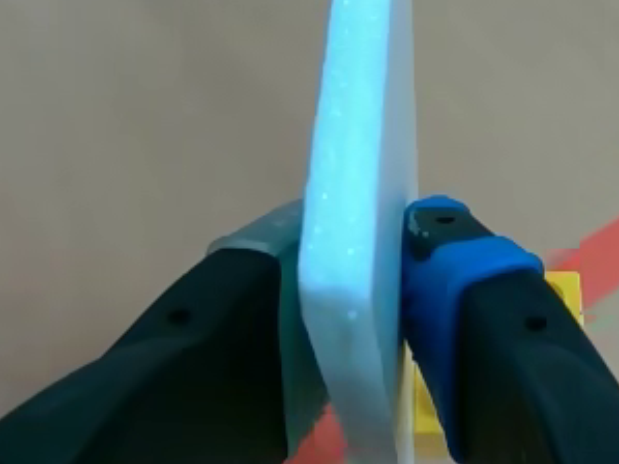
Distance of the card seen at x=365, y=131 from the lens?
Answer:
I'd estimate 9 cm.
How far do you reckon the card seen at x=365, y=131 is from the spot at pixel x=92, y=106?
Answer:
Best guess: 24 cm.
Tell me the distance from the viewpoint to the spot at pixel x=446, y=139.
Answer:
About 30 cm.
Where along the depth axis is the spot at pixel x=83, y=284, counting from the camera?
Answer:
Approximately 27 cm.
